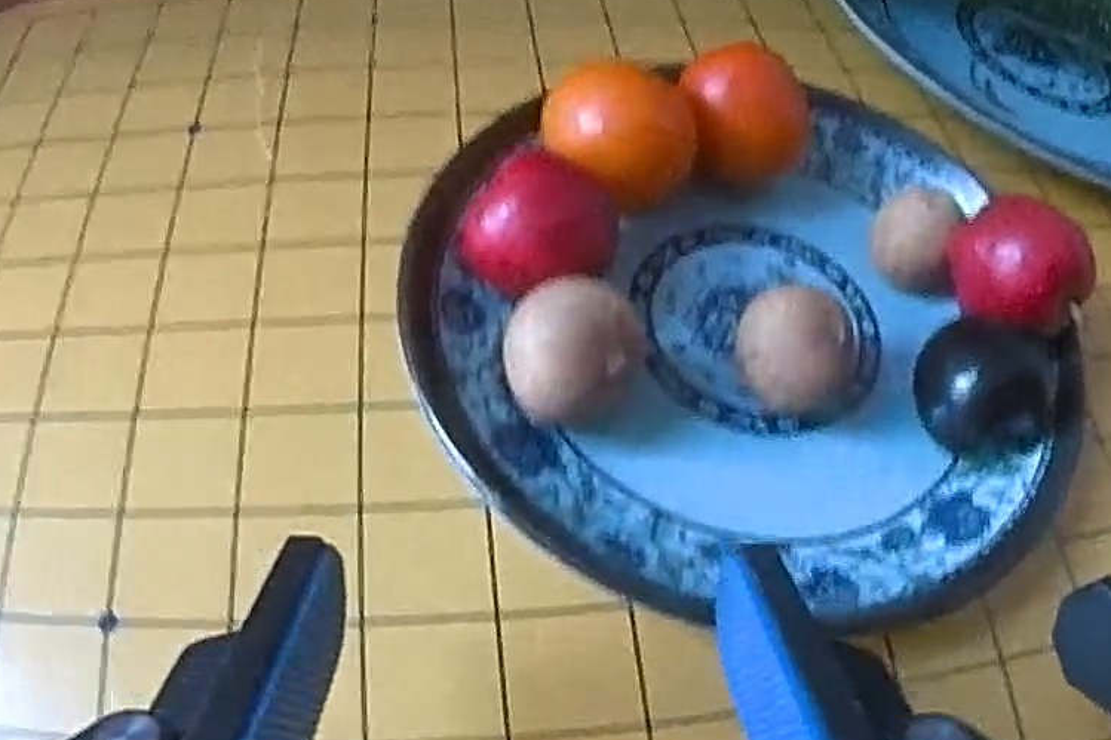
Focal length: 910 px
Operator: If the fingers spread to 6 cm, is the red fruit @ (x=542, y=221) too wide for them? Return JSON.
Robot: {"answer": false}
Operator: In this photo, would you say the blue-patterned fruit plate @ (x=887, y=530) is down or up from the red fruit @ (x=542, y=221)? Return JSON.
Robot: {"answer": "down"}
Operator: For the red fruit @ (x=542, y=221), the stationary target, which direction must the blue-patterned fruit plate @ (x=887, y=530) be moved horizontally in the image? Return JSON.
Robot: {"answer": "left"}
